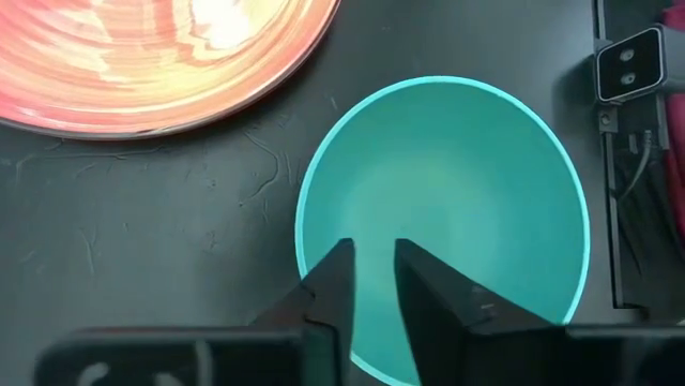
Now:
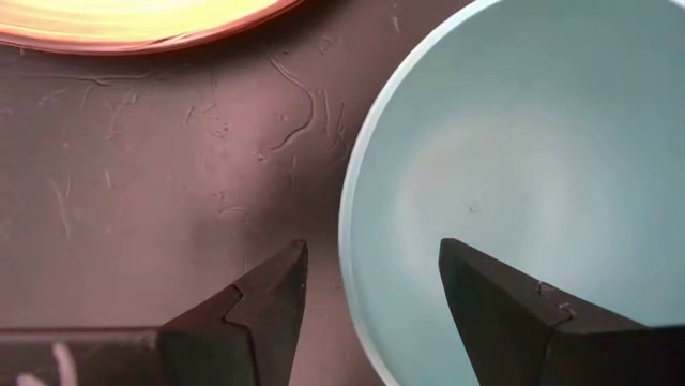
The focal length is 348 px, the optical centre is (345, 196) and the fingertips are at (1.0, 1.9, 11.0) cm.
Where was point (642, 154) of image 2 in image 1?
[501, 181]
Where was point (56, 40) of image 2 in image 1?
[91, 131]
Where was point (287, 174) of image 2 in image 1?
[261, 214]
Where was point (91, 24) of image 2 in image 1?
[118, 119]
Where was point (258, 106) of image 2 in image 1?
[237, 166]
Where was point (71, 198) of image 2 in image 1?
[95, 244]
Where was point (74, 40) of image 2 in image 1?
[107, 130]
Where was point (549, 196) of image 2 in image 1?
[453, 216]
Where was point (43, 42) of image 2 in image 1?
[80, 133]
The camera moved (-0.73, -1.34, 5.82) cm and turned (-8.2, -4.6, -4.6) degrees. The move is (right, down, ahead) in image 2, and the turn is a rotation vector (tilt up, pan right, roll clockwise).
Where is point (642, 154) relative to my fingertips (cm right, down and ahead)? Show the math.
Match in image 1: (501, 181)
Lens distortion: small
Corrected for the turn = (501, 181) rotated by (8.2, 4.6, 4.6) degrees = (541, 143)
Shift in x = 541 - 642 = -101 px
Pixels from centre = 541 - 345 = 196 px
Depth = (focal length * move right - pixels from centre * move ahead) / shift = (348 * (-0.73) - 196 * 5.82) / (-101) = (-254.04 - 1140.72) / (-101) = -1394.76 / (-101) = 13.8 cm
Right of the camera ~ 12.0 cm
Down from the camera ~ -1.7 cm
Offset = (right, down, depth) - fingertips = (12.0, -1.7, 13.8) - (1.0, 1.9, 11.0) = (11.0, -3.6, 2.8) cm
Would closing now pinch that exact spot? no
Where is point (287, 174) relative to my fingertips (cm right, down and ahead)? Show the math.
Match in image 1: (261, 214)
Lens distortion: small
Corrected for the turn = (261, 214) rotated by (8.2, 4.6, 4.6) degrees = (291, 159)
Shift in y = 159 - 174 = -15 px
Pixels from centre = 159 - 196 = -37 px
Depth = (focal length * move down - pixels from centre * move ahead) / shift = (348 * (-1.34) - (-37) * 5.82) / (-15) = (-466.32 - (-215.34)) / (-15) = -250.98 / (-15) = 16.7 cm
Right of the camera = (x - centre x) * depth / focal length = (287 - 345) * 16.7 / 348 = -2.8 cm
Down from the camera = (y - centre y) * depth / focal length = (174 - 196) * 16.7 / 348 = -1.1 cm
Offset = (right, down, depth) - fingertips = (-2.8, -1.1, 16.7) - (1.0, 1.9, 11.0) = (-3.8, -3.0, 5.7) cm
Would closing now pinch that exact spot? no
